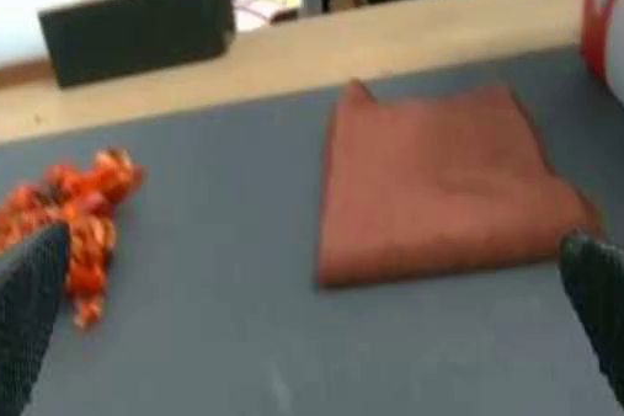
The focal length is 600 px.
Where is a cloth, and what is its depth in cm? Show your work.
Position in the image: (442, 185)
Edge pixels: (324, 184), (568, 184)
Size in pixels = 568 - 324 = 244 px
Actual size ≈ 14.2 cm
Distance from the camera = focal length × actual size / size in pixels = 600 × 14.2 / 244 = 34.9 cm
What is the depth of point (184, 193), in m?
0.47
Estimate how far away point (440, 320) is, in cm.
29.9
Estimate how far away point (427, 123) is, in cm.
43.5
